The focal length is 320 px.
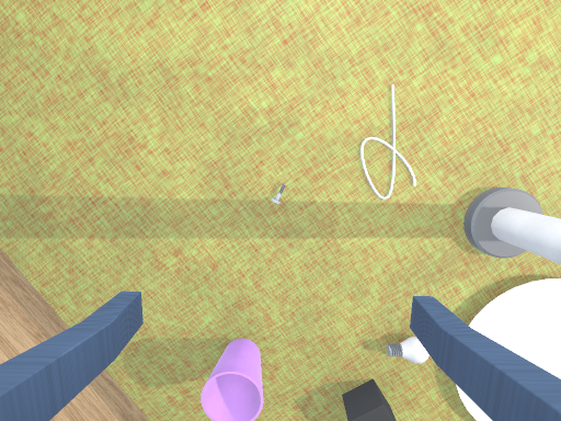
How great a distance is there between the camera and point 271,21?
390 millimetres

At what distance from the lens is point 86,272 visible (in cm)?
44.7

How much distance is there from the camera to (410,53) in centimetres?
39.3

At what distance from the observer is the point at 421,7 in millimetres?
384

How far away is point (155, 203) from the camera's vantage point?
0.429m

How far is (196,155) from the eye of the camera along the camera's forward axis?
0.418 metres

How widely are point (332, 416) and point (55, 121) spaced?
55.9cm

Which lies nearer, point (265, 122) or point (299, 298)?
point (265, 122)

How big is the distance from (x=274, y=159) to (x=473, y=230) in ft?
0.880

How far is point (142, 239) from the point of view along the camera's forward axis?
1.436 ft

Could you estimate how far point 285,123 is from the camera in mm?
409

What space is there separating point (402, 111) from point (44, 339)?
2.245 feet

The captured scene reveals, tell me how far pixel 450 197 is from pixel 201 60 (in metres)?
0.363

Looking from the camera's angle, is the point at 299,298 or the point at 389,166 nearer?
the point at 389,166

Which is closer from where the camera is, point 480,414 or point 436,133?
point 436,133

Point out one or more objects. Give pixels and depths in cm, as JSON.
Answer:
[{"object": "cube", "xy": [367, 404], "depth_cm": 42.8}, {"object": "bulb", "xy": [409, 350], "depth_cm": 42.6}, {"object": "cup", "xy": [233, 388], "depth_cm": 43.1}, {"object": "plate", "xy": [523, 328], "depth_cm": 44.2}, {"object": "bolt", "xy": [278, 195], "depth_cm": 41.5}]

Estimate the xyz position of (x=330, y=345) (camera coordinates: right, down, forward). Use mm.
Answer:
(71, 192, 457)

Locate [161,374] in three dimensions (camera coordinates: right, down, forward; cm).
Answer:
(-17.3, 23.9, 47.0)
